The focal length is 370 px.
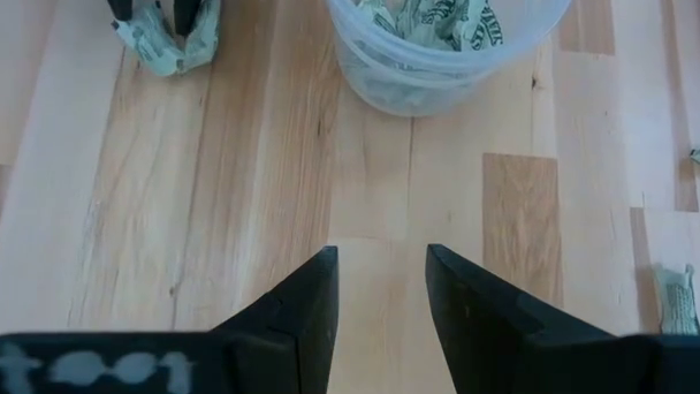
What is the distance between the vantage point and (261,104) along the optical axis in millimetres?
220

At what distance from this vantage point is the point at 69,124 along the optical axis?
0.210 meters

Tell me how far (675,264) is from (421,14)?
20.4 centimetres

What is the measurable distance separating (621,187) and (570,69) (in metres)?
0.080

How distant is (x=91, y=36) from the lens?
0.222 meters

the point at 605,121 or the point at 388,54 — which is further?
the point at 605,121

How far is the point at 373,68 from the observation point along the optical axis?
0.540 feet

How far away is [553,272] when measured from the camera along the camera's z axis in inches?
8.21

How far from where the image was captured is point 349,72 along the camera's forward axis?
8.02 inches

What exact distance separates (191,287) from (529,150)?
207mm

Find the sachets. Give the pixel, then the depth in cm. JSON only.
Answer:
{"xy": [166, 44], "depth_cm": 20.7}

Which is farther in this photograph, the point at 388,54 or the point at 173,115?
the point at 173,115

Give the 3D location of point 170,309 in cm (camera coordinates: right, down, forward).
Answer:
(-9.3, 5.8, 19.3)

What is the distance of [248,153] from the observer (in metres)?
0.213

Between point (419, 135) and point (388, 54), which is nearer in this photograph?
point (388, 54)

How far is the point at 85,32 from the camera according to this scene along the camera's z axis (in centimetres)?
22.2

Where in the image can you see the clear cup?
[387,84]

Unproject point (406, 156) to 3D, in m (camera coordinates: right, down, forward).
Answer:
(0.033, -0.024, 0.218)

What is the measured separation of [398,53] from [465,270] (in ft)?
0.286
